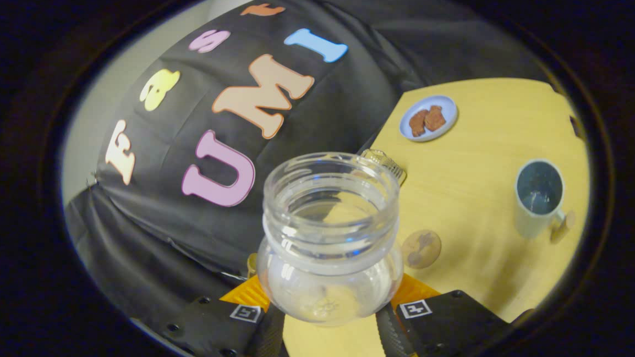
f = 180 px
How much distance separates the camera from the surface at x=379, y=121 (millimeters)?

742 mm.

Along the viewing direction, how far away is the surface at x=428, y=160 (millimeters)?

387 mm.

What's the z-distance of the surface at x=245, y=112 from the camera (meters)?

0.616 m.

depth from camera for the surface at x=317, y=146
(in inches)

28.1 in.

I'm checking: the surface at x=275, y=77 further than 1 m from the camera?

No.

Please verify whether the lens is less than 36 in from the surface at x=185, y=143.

Yes.

